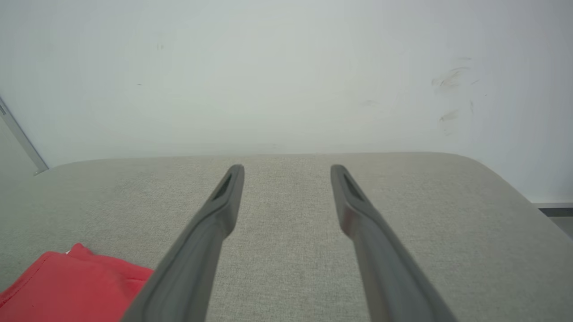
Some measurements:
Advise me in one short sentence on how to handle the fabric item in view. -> Pinch a raised fold of the red fabric and lift it gently.
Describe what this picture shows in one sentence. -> Two grey gripper fingers reach out over a plain greyish-beige surface with a piece of red fabric at the lower left and a scuffed white wall behind.
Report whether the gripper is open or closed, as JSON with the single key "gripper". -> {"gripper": "open"}
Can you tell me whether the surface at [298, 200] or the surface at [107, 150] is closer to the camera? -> surface at [298, 200]
